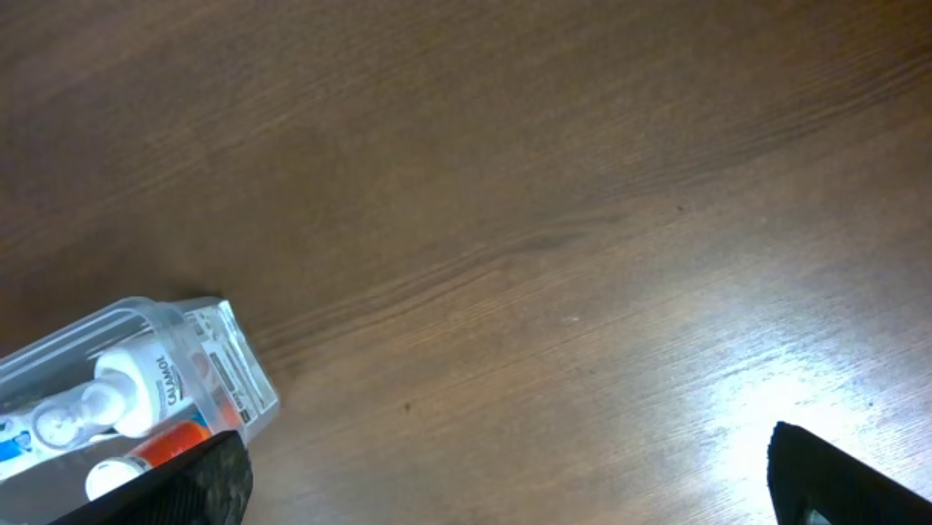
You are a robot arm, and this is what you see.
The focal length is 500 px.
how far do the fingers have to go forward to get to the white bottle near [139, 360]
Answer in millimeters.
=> 188 millimeters
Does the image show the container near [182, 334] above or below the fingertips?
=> above
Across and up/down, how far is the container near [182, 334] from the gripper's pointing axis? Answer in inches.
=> left 8.2 inches, then down 4.1 inches
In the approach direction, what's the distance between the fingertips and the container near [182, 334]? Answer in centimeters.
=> 21.5 centimeters
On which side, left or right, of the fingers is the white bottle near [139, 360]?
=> left
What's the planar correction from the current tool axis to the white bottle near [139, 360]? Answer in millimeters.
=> left 221 millimeters, then down 106 millimeters
